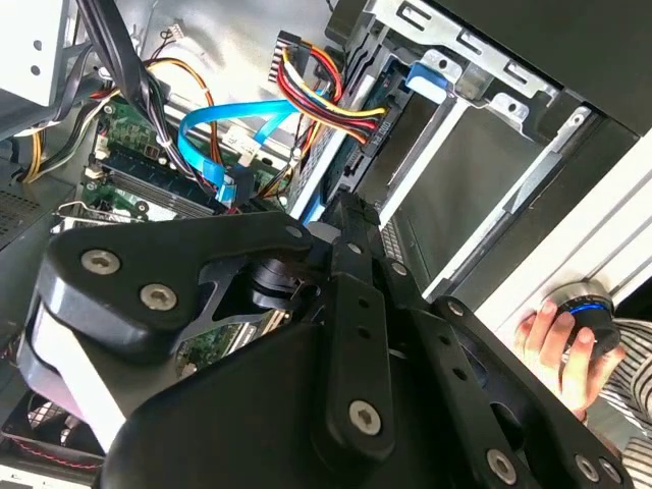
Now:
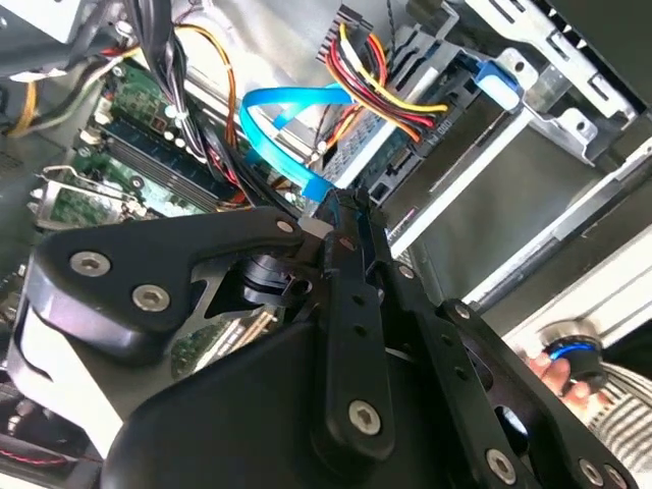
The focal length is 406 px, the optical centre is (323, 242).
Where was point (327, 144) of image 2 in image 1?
[302, 149]
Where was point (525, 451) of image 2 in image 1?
on the gripper
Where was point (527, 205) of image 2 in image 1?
[492, 181]
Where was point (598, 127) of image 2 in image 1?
[528, 106]
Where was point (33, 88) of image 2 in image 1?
[37, 137]
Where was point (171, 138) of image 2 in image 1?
[165, 162]
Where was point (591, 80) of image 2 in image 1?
[507, 68]
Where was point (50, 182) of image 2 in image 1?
[66, 218]
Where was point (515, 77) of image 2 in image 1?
[442, 74]
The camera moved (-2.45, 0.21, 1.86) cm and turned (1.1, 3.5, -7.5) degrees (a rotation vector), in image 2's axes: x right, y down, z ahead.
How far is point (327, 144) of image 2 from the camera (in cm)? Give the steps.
Match in image 1: (302, 149)
Lens distortion: small
With the camera's turn undone = (302, 149) rotated by (-1.1, -3.5, 7.5) degrees = (289, 153)
Parallax in x = 289 - 327 = -38 px
Pixels from centre = 289 - 323 = -34 px
Depth = (focal length * move right - pixels from centre * move ahead) / parallax = (406 * (-2.45) - (-34) * 1.86) / (-38) = (-994.7 - (-63.24)) / (-38) = -931.46 / (-38) = 24.5 cm
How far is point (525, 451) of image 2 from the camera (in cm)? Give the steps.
Match in image 1: it moves with the camera, so can't triangulate
Depth ~ 9.0 cm
